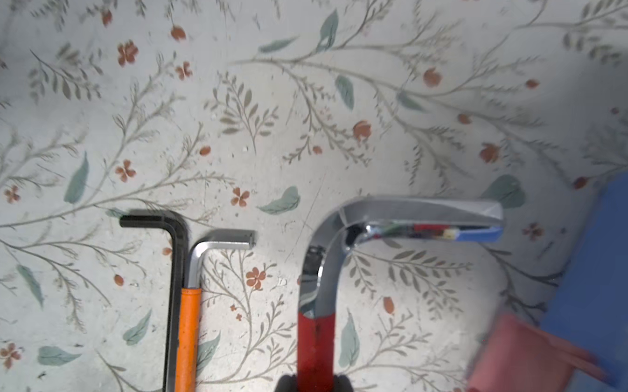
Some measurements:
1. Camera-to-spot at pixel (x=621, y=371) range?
~108 mm
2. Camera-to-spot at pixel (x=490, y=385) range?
~162 mm
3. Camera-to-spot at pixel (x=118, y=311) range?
~204 mm
